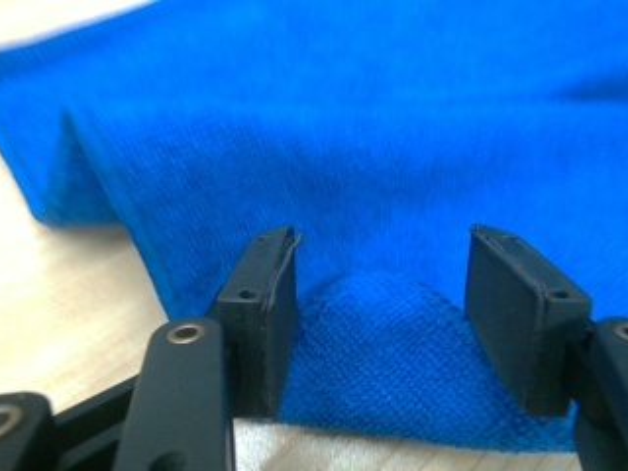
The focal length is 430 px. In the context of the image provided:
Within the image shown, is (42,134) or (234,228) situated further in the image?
(42,134)

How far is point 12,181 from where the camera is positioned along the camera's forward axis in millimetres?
158

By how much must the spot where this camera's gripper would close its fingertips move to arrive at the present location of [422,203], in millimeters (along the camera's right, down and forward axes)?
(18, -18, 18)

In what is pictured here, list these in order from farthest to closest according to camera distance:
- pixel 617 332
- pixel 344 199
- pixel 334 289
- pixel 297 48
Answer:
pixel 297 48, pixel 344 199, pixel 334 289, pixel 617 332

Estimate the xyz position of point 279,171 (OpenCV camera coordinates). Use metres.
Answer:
(-0.010, -0.018, 0.122)

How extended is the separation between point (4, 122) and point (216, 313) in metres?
0.151

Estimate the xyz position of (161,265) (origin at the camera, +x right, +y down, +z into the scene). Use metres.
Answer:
(-0.036, 0.007, 0.105)

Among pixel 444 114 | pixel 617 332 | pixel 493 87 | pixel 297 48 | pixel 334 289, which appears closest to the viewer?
pixel 617 332

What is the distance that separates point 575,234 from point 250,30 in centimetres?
16.1

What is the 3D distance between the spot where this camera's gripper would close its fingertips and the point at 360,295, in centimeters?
1.6

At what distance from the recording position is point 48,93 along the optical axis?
0.179 metres

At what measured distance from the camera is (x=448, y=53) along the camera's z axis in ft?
0.609

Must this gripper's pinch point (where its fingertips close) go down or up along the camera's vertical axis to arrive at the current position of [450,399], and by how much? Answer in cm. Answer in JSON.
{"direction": "down", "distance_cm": 2.7}

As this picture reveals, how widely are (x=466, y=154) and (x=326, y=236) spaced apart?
0.193ft

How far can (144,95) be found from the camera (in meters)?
0.178

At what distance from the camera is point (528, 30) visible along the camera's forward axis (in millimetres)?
190

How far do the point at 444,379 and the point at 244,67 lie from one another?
0.152m

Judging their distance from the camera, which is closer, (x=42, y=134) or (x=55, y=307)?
(x=55, y=307)

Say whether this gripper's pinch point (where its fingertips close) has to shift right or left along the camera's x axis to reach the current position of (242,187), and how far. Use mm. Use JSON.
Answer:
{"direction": "left", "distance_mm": 35}

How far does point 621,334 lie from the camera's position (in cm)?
6.3

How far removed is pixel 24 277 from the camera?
0.450 ft

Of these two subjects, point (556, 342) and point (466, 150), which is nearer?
point (556, 342)

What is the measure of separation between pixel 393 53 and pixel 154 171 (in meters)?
0.123

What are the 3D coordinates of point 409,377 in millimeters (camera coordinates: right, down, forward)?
(20, 30, 90)

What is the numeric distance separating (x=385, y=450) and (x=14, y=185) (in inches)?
6.03

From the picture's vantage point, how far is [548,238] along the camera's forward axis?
4.97 inches

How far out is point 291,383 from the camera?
92mm
